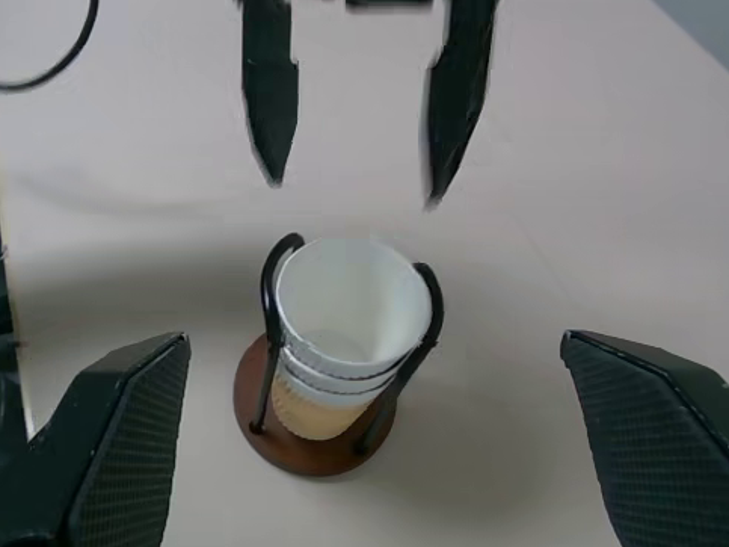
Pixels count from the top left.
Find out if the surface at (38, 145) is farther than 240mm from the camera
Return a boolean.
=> true
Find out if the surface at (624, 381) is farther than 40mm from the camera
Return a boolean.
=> true
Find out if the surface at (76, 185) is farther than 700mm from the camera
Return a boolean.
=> false
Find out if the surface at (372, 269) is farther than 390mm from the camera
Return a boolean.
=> false
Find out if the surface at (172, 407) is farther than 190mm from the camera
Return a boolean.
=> false
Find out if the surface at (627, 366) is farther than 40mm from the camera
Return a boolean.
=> true
